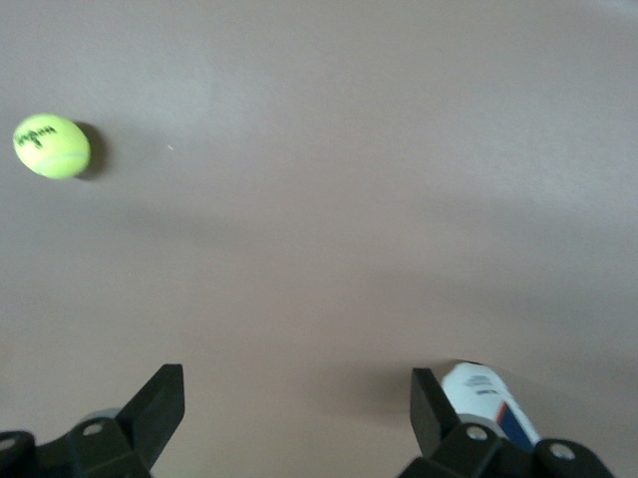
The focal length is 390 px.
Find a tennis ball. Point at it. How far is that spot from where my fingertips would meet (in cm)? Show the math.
Where the fingertips would meet: pixel (297, 389), depth ≈ 16.4 cm
Tennis ball: pixel (52, 146), depth ≈ 40.5 cm
Forward = object depth − fingertip depth = 40.5 − 16.4 = 24.1 cm
Right of the fingertips ≈ -27.5 cm
Down from the fingertips ≈ -16.4 cm
Total distance = √(forward² + right² + down²) = √(24.1² + (-27.5)² + (-16.4)²) = 40.1 cm
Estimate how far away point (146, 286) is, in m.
0.495
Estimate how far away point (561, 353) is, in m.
0.477
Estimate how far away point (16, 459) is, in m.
0.093
